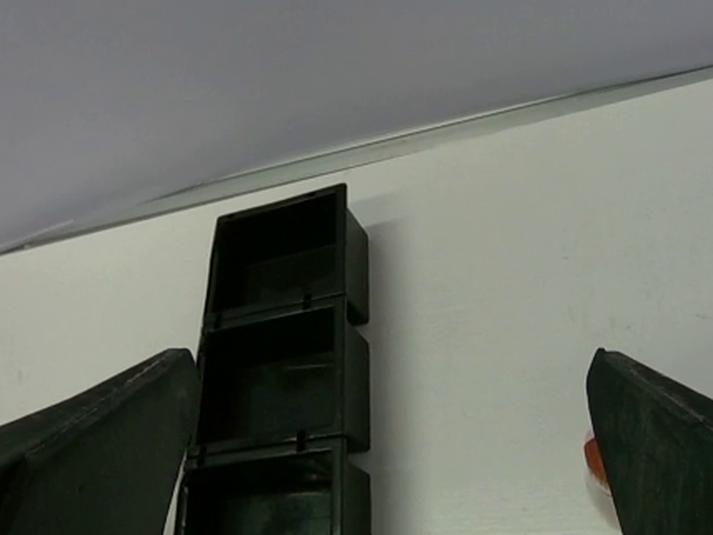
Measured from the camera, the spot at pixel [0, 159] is 80.9cm away.
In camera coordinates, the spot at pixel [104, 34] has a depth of 64.2cm.
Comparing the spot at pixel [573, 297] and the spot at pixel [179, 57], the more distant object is the spot at pixel [179, 57].
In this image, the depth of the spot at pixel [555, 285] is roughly 56.1cm.
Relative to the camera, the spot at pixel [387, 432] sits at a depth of 55.6cm.
